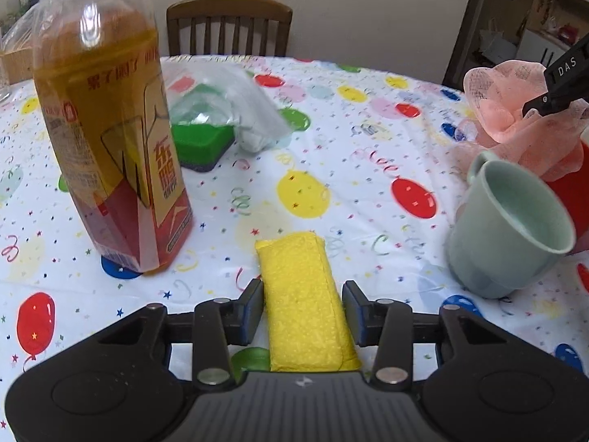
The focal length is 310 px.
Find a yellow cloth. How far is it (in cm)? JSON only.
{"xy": [307, 323], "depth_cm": 13.1}
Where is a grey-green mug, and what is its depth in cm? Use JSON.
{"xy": [513, 227], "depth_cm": 14.6}
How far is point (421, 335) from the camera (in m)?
0.09
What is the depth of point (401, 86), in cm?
44.9
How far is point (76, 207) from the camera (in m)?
0.14
